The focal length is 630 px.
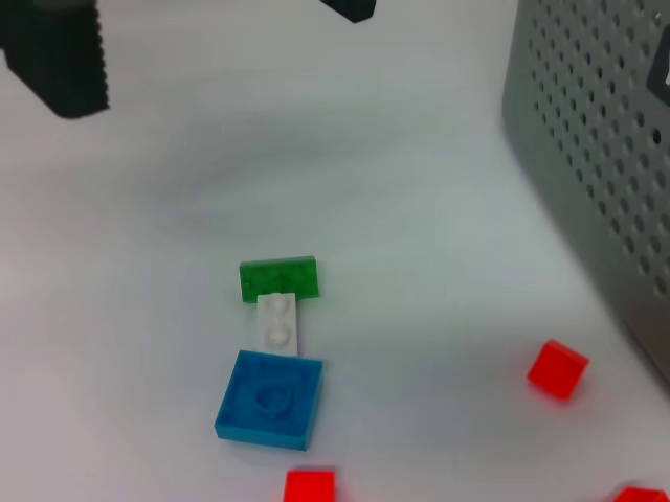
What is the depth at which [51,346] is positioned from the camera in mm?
252

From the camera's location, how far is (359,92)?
37.4cm

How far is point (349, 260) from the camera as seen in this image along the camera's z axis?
0.28 m

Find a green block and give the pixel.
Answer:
[277,280]

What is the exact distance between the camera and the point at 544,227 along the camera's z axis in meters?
0.29

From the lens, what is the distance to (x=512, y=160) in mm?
329

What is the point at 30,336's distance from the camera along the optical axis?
255 mm

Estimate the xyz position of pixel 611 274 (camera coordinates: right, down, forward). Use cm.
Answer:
(10.6, 0.8, 25.0)

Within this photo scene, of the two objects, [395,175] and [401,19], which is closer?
[395,175]

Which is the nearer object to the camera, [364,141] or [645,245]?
[645,245]

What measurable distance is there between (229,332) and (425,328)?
79 mm

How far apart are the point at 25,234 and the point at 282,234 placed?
11.8 centimetres

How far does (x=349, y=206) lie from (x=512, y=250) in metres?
0.08

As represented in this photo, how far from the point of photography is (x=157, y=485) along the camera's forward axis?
213 millimetres

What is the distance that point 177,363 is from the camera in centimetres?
24.6

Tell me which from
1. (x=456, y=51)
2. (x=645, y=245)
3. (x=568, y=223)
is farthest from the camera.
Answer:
(x=456, y=51)

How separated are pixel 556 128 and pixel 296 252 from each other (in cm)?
12.5

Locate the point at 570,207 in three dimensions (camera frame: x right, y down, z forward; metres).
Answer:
(0.098, -0.021, 0.274)
